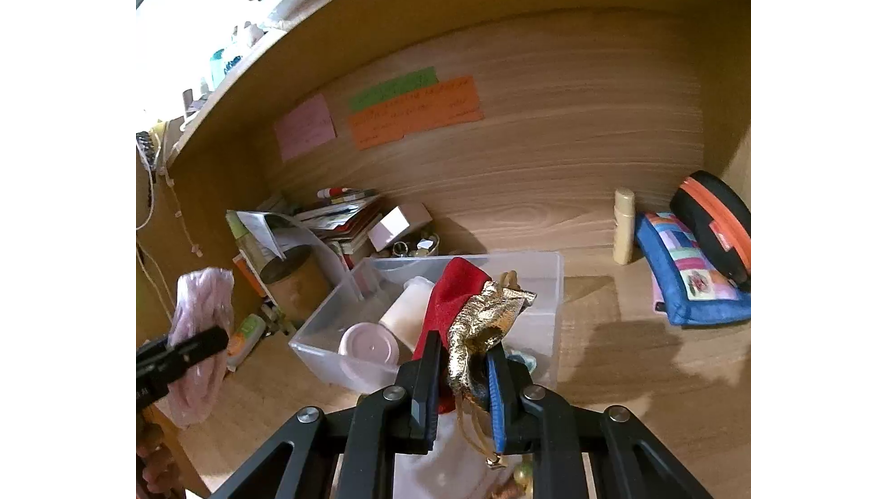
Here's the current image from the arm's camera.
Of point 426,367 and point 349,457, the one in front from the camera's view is point 349,457.
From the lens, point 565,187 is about 35.2 cm away.
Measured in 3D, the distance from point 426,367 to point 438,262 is 24.2 cm.
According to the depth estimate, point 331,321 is 30.0 cm from the camera.
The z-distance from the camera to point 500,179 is 37.8 cm.
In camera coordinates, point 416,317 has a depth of 27.5 cm.
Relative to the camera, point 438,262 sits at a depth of 32.6 cm.
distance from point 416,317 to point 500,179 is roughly 22.4 cm
